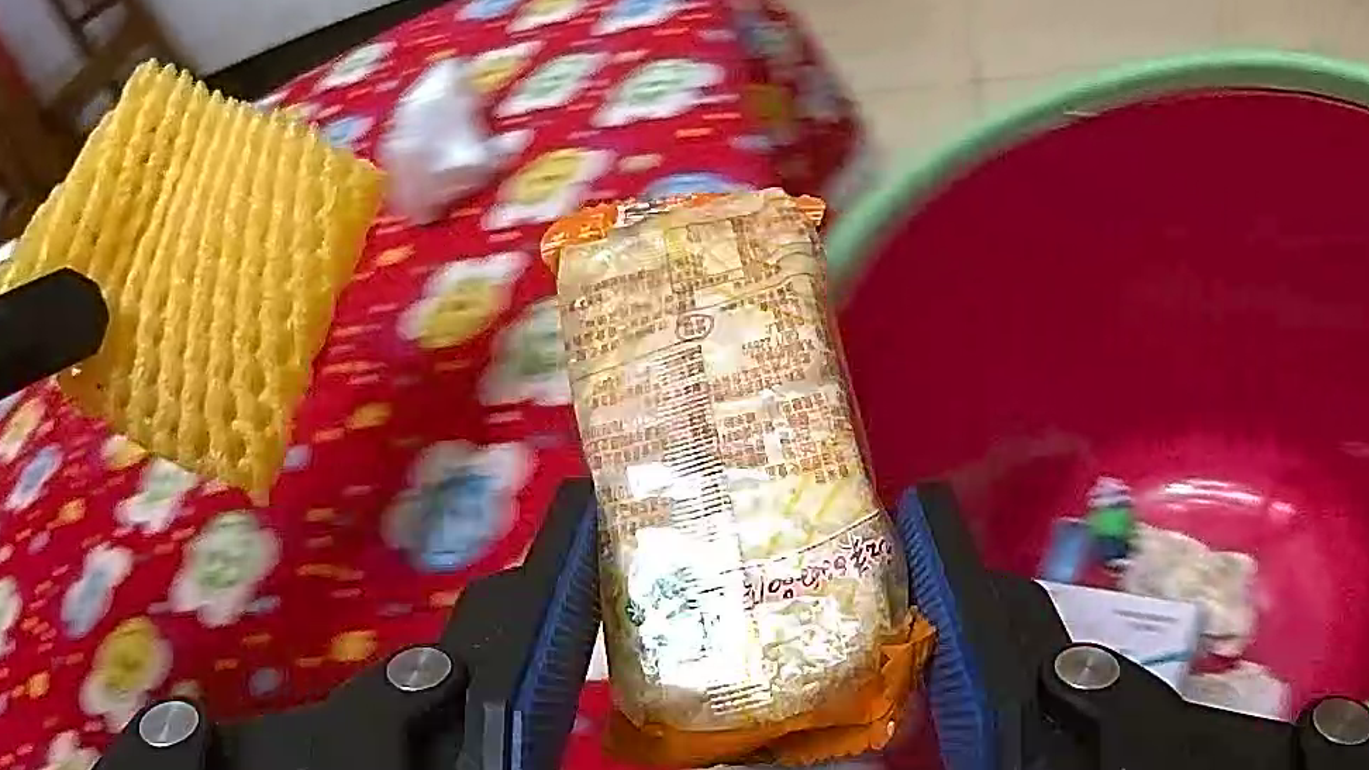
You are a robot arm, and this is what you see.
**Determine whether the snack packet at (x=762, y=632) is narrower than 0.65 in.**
nope

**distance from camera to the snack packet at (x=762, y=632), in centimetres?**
Somewhere near 10.0 cm.

